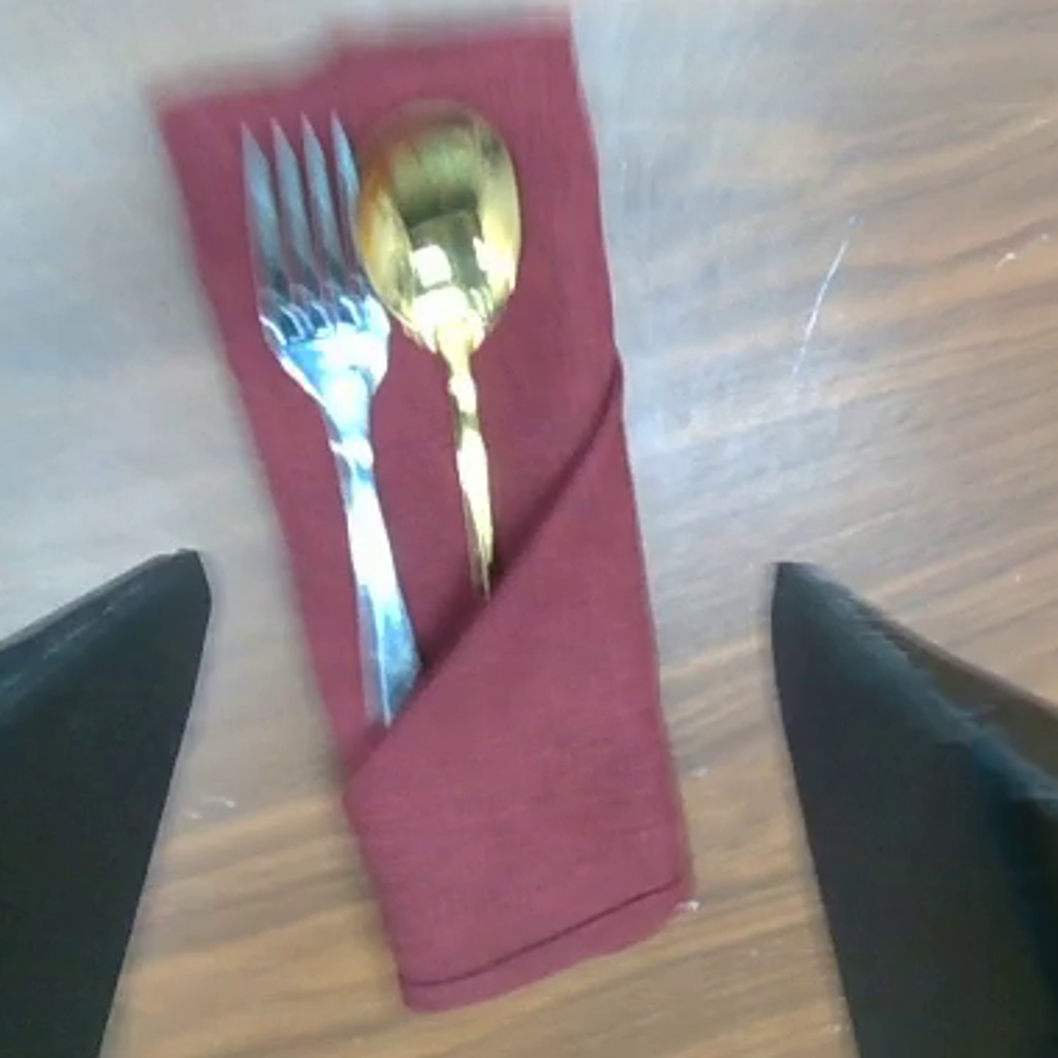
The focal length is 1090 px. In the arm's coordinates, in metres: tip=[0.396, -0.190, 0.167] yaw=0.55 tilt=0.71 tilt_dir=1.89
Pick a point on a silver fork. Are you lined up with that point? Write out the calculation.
Silver fork: pixel (324, 324)
Where the gripper would land, going straight down: (403, 420)
Gap right in the picture ≈ -0.019 m
Gap up in the picture ≈ 0.025 m
Picture right, in the arm's axes = (cos(yaw), sin(yaw)) = (cos(0.55), sin(0.55)) = (0.853, 0.523)
Picture up, in the arm's axes = (-sin(yaw), cos(yaw)) = (-0.523, 0.853)
Move = gap right · picture right + gap up · picture up = -0.019 · (0.853, 0.523) + 0.025 · (-0.523, 0.853) = (-0.029, 0.011) m
New position = tip + move = (0.396, -0.190) + (-0.029, 0.011) = (0.367, -0.179) m
Distance to move = √((-0.029)² + 0.011²) = 0.031 m
Lined up (within 0.02 m)? 0.031 ≥ 0.02, so no
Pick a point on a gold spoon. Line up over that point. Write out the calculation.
Gold spoon: pixel (435, 171)
Where the gripper would land, going straight down: (403, 420)
Gap right in the picture ≈ 0.010 m
Gap up in the picture ≈ 0.062 m
Picture right, in the arm's axes = (cos(yaw), sin(yaw)) = (cos(0.55), sin(0.55)) = (0.853, 0.523)
Picture up, in the arm's axes = (-sin(yaw), cos(yaw)) = (-0.523, 0.853)
Move = gap right · picture right + gap up · picture up = 0.010 · (0.853, 0.523) + 0.062 · (-0.523, 0.853) = (-0.024, 0.058) m
New position = tip + move = (0.396, -0.190) + (-0.024, 0.058) = (0.372, -0.132) m
Distance to move = √((-0.024)² + 0.058²) = 0.063 m
Lined up already (within 0.02 m)? 0.063 ≥ 0.02, so no
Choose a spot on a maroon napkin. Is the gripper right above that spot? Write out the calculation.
Maroon napkin: pixel (516, 800)
Where the gripper would land, going straight down: (403, 420)
Gap right in the picture ≈ 0.029 m
Gap up in the picture ≈ -0.104 m
Picture right, in the arm's axes = (cos(yaw), sin(yaw)) = (cos(0.55), sin(0.55)) = (0.853, 0.523)
Picture up, in the arm's axes = (-sin(yaw), cos(yaw)) = (-0.523, 0.853)
Move = gap right · picture right + gap up · picture up = 0.029 · (0.853, 0.523) + (-0.104) · (-0.523, 0.853) = (0.079, -0.074) m
New position = tip + move = (0.396, -0.190) + (0.079, -0.074) = (0.475, -0.264) m
Distance to move = √(0.079² + (-0.074)²) = 0.108 m
Lined up (within 0.02 m)? 0.108 ≥ 0.02, so no
